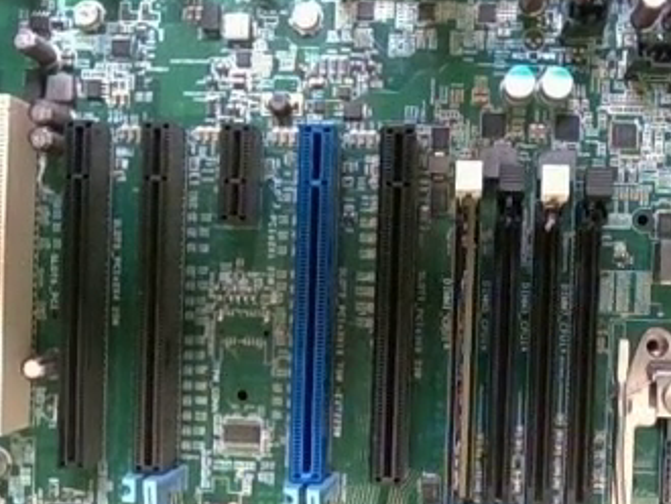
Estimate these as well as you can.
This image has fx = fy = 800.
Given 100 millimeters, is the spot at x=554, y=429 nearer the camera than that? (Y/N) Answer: N
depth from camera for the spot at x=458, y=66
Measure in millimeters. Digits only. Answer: 211
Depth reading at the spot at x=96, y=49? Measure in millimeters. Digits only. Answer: 226
